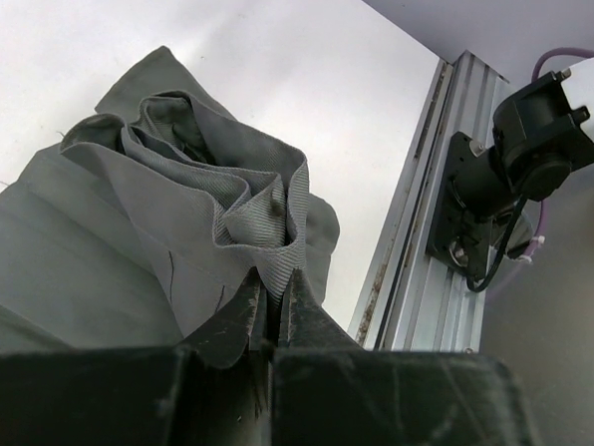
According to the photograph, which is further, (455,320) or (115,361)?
(455,320)

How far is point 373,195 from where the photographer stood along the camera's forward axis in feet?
1.315

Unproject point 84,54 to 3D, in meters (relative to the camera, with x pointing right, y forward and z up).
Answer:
(-0.183, 0.334, 0.145)

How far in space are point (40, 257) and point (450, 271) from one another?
357 millimetres

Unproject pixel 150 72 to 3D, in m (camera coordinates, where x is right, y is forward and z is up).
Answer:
(-0.118, 0.316, 0.122)

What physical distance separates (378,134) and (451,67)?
263mm

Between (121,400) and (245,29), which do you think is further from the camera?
(245,29)

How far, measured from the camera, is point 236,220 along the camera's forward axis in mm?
131

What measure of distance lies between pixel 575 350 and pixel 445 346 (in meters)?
0.180

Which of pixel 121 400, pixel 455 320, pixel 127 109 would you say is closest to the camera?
pixel 121 400

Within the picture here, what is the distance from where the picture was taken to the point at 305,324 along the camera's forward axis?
0.292ft

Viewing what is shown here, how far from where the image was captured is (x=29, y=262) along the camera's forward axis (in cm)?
24.1

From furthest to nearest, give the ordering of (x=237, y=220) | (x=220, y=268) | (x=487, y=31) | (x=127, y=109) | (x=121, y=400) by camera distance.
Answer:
(x=487, y=31) > (x=127, y=109) > (x=220, y=268) > (x=237, y=220) > (x=121, y=400)

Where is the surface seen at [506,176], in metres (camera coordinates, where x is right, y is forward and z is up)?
(0.199, 0.370, 0.044)

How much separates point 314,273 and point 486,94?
17.66 inches

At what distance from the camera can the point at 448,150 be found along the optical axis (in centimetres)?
48.1

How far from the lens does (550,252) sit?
477 mm

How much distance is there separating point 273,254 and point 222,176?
0.053 m

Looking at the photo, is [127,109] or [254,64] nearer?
[127,109]

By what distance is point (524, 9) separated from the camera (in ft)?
1.820

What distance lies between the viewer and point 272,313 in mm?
103

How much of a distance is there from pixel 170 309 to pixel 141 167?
120 mm

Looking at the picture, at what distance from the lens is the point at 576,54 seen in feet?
1.855
